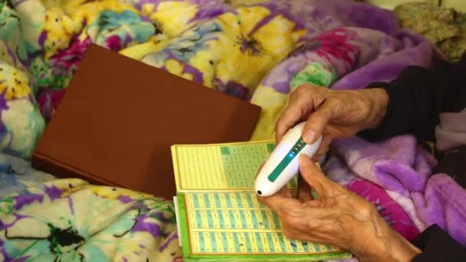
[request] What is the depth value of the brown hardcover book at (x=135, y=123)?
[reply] 123 cm
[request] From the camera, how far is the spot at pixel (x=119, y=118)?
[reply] 123 cm
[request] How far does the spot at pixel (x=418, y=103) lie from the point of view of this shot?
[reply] 120 cm
